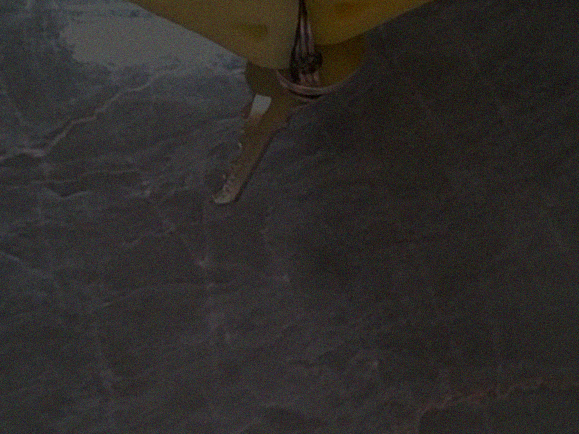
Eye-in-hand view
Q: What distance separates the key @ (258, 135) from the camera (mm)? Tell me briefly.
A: Estimated at 111 mm.
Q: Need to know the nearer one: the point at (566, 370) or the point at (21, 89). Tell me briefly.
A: I'd say the point at (566, 370).
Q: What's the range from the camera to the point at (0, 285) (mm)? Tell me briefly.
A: Somewhere near 118 mm.
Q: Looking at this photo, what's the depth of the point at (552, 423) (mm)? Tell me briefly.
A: 94 mm from the camera.
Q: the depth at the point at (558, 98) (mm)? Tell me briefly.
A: Approximately 102 mm.
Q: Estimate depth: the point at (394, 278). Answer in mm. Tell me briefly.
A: It's 103 mm away.
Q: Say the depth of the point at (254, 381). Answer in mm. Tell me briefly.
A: 105 mm, roughly.
